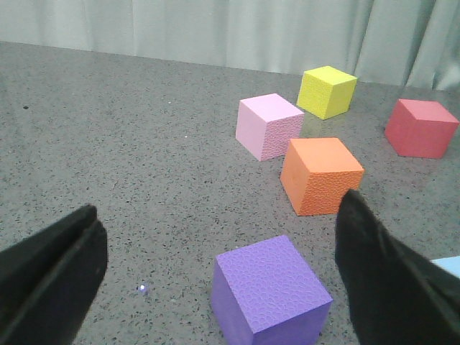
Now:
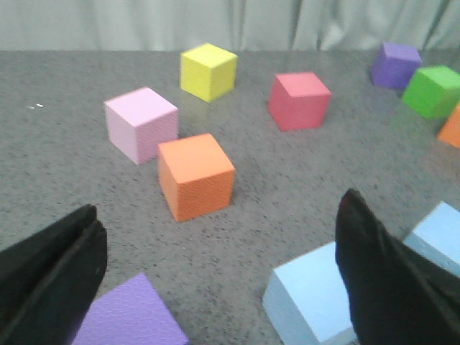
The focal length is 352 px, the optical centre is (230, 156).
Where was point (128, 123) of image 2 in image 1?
[261, 119]
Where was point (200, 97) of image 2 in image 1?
[315, 114]
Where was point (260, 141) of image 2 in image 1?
[377, 160]
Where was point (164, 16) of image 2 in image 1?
[288, 41]
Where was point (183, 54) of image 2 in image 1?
[305, 72]
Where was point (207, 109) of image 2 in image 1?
[322, 126]
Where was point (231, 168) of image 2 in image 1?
[360, 169]
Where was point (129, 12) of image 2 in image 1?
[257, 35]
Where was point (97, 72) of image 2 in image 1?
[222, 82]
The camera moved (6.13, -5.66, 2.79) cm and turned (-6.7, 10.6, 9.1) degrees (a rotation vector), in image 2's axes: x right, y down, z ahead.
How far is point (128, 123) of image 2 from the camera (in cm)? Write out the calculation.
Same point in image 1: (261, 119)
Lens distortion: small
With the camera's turn undone = (261, 119) rotated by (6.7, -10.6, -9.1) degrees = (186, 77)
Parallax in x = 186 - 128 = 58 px
Pixels from centre = 186 - 230 = -44 px
Depth = (focal length * move right - pixels from centre * move ahead) / parallax = (352 * 6.13 - (-44) * 2.79) / 58 = (2157.76 - (-122.76)) / 58 = 2280.52 / 58 = 39.3 cm
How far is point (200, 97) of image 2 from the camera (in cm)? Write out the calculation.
Same point in image 1: (315, 114)
Lens distortion: small
With the camera's turn undone = (315, 114) rotated by (6.7, -10.6, -9.1) degrees = (239, 65)
Parallax in x = 239 - 200 = 39 px
Pixels from centre = 239 - 230 = 9 px
Depth = (focal length * move right - pixels from centre * move ahead) / parallax = (352 * 6.13 - 9 * 2.79) / 39 = (2157.76 - 25.11) / 39 = 2132.65 / 39 = 54.7 cm
